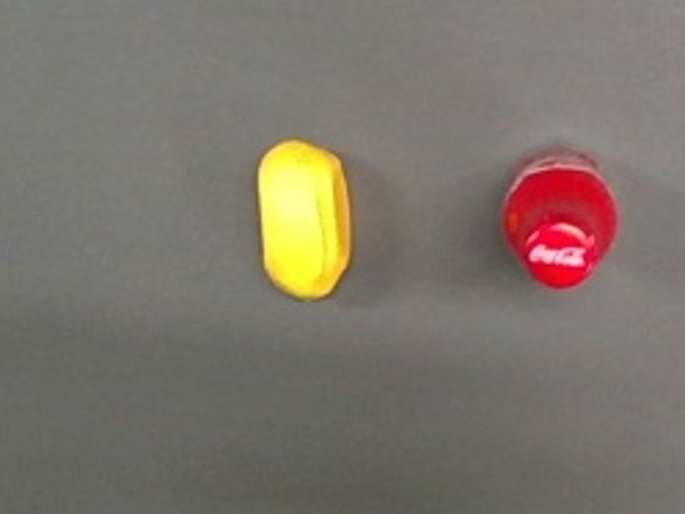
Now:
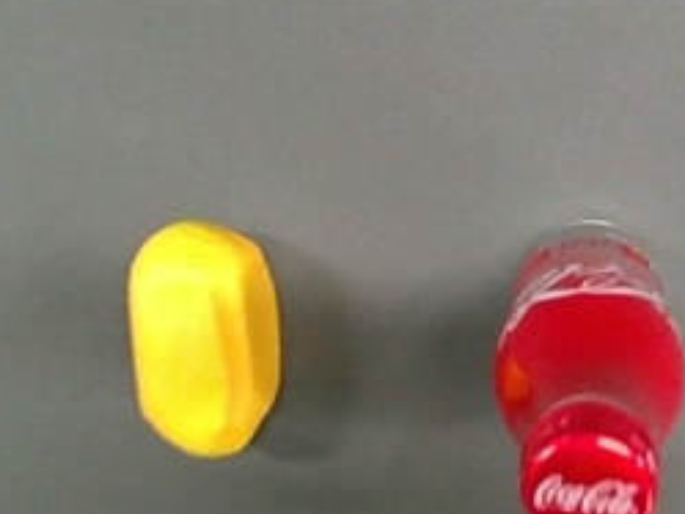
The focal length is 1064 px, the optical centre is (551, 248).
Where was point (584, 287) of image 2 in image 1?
[556, 165]
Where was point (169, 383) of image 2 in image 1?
[284, 243]
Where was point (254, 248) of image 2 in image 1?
[336, 160]
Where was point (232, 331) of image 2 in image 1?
[325, 211]
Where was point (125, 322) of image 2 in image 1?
[246, 212]
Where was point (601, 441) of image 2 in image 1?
[566, 229]
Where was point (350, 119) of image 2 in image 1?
[400, 74]
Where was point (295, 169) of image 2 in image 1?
[363, 107]
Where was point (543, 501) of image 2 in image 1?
[534, 258]
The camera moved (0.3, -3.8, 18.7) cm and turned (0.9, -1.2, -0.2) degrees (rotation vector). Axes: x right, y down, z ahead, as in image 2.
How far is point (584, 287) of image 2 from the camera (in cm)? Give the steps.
Same point in image 1: (556, 165)
Lens distortion: small
Without the rotation = (556, 165) rotated by (-0.9, 1.2, 0.2) degrees = (579, 182)
Disparity in y = 182 − 287 = -105 px
Pixels from centre = 182 − 248 = -66 px
Depth = (focal length × move down − pixels from centre × move ahead) ÷ disparity = (1064 × (-3.8) − (-66) × 18.7) ÷ (-105) = (-4043.2 − (-1234.2)) ÷ (-105) = -2809 ÷ (-105) = 26.8 cm
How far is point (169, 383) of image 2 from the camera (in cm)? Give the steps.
Same point in image 1: (284, 243)
Lens distortion: small
Without the rotation = (284, 243) rotated by (-0.9, 1.2, 0.2) degrees = (308, 259)
Disparity in x = 308 − 169 = 139 px
Pixels from centre = 308 − 551 = -243 px
Depth = (focal length × move right − pixels from centre × move ahead) ÷ disparity = (1064 × 0.3 − (-243) × 18.7) ÷ 139 = (319.2 − (-4544.1)) ÷ 139 = 4863.3 ÷ 139 = 35.0 cm
